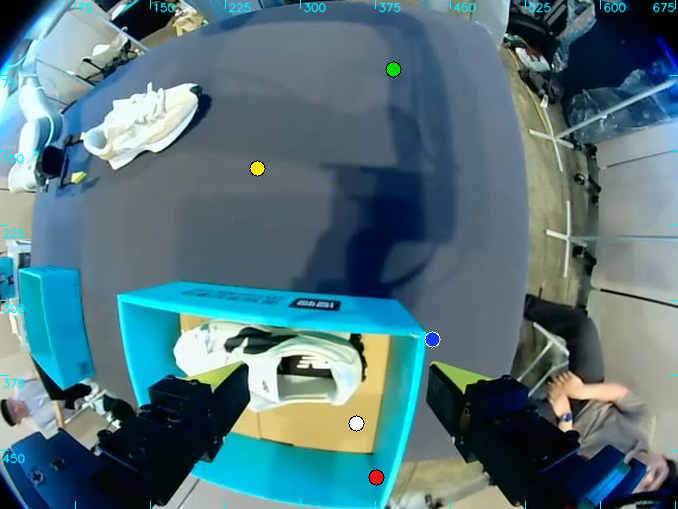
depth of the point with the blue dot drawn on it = 13.8 in
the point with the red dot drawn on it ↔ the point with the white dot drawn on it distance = 4.1 in
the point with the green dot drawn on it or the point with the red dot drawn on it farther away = the point with the green dot drawn on it
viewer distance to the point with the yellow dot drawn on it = 14.2 in
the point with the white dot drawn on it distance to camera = 13.9 in
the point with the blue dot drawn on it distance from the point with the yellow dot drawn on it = 14.9 in
